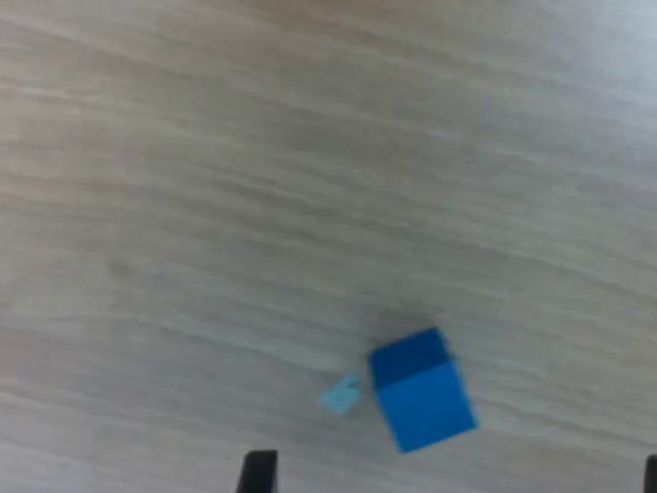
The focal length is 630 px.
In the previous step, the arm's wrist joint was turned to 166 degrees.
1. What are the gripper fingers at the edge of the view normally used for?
They are used for grasping and holding objects.
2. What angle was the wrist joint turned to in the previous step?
166 degrees
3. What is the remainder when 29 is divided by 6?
The remainder is 5, since 6 times 4 is 24.
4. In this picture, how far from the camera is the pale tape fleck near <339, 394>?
22.0 centimetres.
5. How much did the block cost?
The photo can't show that.
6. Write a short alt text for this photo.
A blue block and a small pale blue scrap lie on a wood-grain surface.
